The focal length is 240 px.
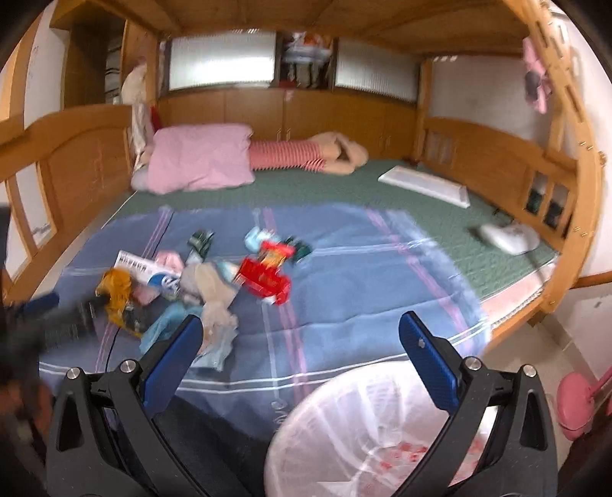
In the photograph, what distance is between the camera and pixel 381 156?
1.668 m

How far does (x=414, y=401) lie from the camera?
269mm

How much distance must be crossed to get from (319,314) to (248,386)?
0.585 feet

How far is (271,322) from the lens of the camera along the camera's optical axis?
1.258 ft

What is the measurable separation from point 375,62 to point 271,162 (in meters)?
1.160

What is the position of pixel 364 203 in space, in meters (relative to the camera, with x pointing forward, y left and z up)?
(0.861, -0.234, 0.169)

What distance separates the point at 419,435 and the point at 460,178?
1.532 m

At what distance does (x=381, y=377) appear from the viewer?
0.264 m

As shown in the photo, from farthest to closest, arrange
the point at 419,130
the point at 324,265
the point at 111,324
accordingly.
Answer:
the point at 419,130, the point at 324,265, the point at 111,324

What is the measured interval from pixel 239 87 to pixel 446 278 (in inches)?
59.86

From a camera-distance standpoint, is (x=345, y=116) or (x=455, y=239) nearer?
(x=455, y=239)

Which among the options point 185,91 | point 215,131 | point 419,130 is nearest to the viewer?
point 215,131

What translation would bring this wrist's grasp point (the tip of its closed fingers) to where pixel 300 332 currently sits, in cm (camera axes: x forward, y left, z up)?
(24.0, 0.5, -10.1)

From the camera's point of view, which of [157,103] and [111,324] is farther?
[157,103]

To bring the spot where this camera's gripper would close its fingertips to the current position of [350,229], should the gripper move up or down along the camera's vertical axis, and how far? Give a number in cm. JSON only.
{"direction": "up", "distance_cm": 9.2}

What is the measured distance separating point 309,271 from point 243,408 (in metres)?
0.312

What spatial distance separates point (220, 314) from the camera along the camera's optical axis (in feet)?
1.134

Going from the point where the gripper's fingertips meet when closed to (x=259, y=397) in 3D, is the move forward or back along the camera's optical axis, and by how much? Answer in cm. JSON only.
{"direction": "forward", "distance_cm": 14.6}

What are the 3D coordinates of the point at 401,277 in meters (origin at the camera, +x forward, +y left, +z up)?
(0.497, -0.223, -0.067)

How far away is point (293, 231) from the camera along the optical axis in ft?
2.119

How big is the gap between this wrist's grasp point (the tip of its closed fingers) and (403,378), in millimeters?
236

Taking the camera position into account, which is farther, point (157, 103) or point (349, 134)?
point (349, 134)

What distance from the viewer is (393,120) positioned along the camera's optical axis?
4.988ft

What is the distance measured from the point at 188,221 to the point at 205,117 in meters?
0.982

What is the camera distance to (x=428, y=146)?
152.4cm

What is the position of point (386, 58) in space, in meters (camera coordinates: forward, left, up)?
(1.254, -0.628, 1.425)

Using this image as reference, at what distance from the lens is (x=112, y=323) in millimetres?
323
